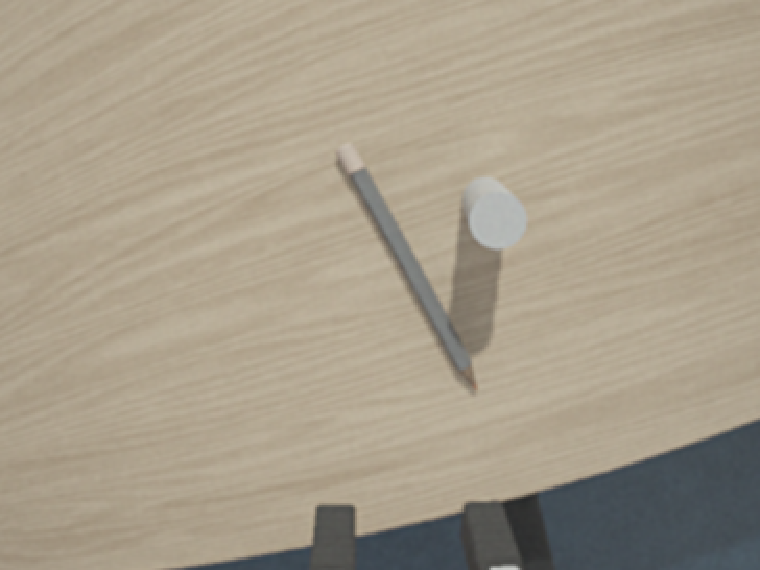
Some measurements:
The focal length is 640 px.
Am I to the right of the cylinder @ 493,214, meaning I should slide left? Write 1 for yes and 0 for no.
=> 0
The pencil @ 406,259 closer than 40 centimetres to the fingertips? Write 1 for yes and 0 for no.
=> 1
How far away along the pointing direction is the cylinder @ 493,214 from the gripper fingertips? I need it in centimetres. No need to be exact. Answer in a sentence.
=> The fingertips would draw even with the cylinder @ 493,214 after a forward move of 14 centimetres.
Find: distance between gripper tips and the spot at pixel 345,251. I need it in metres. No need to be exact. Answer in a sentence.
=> Right now, the spot at pixel 345,251 is 0.20 metres from the gripper tips.
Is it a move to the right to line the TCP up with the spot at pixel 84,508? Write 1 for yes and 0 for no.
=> 0
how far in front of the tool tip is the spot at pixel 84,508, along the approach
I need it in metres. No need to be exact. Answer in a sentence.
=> The approach depth from the fingertips to the spot at pixel 84,508 is about 0.22 metres.
